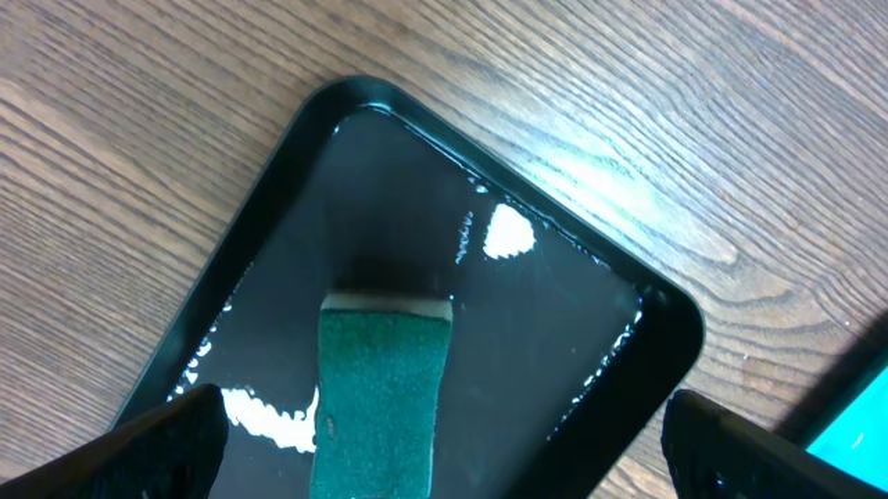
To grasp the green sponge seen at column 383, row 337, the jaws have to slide left.
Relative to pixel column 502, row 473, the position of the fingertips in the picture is higher.
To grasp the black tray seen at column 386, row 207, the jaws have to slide left.
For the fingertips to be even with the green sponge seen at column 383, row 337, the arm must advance 8.0 centimeters.
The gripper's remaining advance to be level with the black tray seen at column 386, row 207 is 12.2 centimeters.
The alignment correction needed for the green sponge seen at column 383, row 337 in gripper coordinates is 2.5 centimeters to the left and 4.2 centimeters down.
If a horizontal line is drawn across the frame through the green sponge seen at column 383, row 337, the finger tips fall below it.
